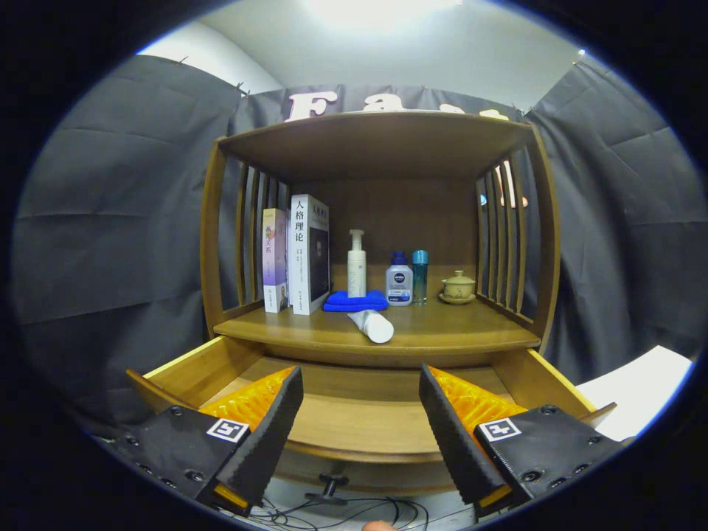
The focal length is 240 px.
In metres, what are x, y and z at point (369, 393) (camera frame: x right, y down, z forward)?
(0.023, 0.245, 0.351)

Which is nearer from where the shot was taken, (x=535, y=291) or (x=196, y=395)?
(x=196, y=395)

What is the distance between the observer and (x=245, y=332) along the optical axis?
342 millimetres

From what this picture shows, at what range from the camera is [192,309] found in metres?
0.761

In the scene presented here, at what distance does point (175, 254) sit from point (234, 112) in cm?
95.7

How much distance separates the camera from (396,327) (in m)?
0.379

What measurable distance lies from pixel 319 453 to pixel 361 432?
0.227 feet

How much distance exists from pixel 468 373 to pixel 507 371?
81mm

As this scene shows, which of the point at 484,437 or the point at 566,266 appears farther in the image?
the point at 566,266

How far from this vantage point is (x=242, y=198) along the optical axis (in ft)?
1.456

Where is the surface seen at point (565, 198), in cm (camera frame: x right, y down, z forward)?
(100.3, -38.8, 77.9)

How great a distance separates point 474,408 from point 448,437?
0.067ft

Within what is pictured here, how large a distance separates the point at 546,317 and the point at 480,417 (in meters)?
0.284

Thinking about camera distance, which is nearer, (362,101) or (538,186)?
(538,186)

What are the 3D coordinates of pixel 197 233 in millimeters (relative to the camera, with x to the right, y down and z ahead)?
(-633, -155, 822)

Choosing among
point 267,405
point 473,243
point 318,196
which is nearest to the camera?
point 267,405

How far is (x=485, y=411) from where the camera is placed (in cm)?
7.7

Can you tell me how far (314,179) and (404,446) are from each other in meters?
0.690

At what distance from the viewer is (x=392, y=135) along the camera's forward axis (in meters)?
0.368

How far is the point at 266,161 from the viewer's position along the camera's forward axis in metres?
0.470

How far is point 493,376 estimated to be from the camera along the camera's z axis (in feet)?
1.151

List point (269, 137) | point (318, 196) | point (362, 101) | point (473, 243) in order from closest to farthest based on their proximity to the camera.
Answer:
point (269, 137) < point (473, 243) < point (318, 196) < point (362, 101)

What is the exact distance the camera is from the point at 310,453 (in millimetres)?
203
